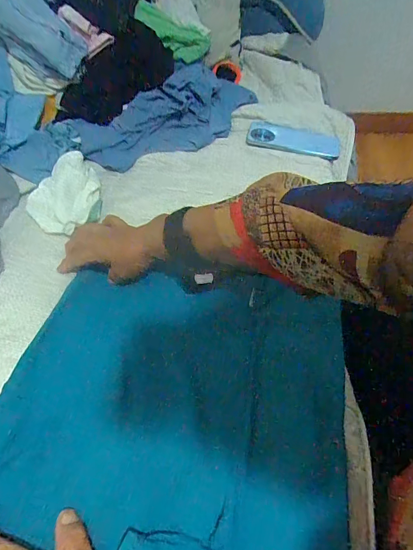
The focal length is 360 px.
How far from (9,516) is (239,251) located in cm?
31.2

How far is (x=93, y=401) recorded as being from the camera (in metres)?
0.381

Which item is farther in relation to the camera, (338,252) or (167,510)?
(167,510)

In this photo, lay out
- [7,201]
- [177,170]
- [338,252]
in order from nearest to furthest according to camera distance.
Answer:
[338,252]
[7,201]
[177,170]

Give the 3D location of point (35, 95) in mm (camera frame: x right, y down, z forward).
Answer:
(-338, -355, 722)

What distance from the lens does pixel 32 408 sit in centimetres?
36.5

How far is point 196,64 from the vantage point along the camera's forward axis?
72.5 cm

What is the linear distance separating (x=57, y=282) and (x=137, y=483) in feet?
0.867

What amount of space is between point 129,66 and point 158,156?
22.9 centimetres

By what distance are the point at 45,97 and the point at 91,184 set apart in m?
0.277

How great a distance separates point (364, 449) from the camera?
0.358 m

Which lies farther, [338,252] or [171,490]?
[171,490]

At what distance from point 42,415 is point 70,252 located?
0.220 m

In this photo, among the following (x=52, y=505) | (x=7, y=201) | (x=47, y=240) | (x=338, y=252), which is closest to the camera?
(x=338, y=252)

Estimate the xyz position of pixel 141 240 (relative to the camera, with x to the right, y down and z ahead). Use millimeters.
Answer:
(-80, -42, 448)

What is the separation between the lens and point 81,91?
2.282ft

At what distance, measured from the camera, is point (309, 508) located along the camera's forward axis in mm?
336

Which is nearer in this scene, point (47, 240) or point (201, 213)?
point (201, 213)

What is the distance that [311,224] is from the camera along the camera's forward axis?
0.939 ft

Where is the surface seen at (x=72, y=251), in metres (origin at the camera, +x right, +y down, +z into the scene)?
(-0.184, -0.032, 0.496)

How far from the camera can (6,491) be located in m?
0.323

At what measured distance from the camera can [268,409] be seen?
0.390m

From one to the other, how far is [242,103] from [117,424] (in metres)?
0.616
